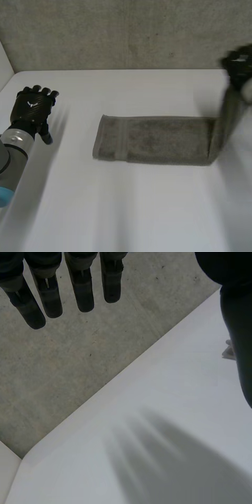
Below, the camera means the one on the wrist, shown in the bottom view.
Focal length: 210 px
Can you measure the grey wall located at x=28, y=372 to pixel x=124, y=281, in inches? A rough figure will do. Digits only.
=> 15
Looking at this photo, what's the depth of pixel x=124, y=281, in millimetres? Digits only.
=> 609
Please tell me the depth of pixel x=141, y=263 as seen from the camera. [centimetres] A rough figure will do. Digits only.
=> 61
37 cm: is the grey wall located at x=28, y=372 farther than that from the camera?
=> yes
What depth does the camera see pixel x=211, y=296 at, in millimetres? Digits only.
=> 679
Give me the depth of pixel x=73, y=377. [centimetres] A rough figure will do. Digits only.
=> 61
